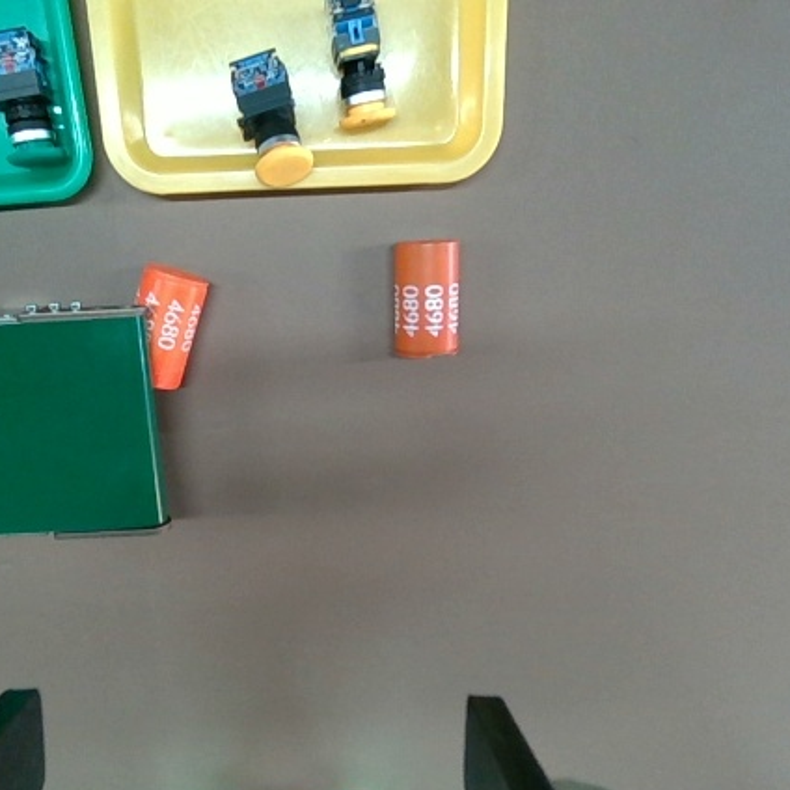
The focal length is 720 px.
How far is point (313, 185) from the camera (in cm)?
48.9
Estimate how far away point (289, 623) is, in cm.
62.1
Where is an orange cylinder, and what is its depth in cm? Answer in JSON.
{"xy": [425, 299], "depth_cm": 49.8}
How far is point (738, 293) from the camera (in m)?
0.538
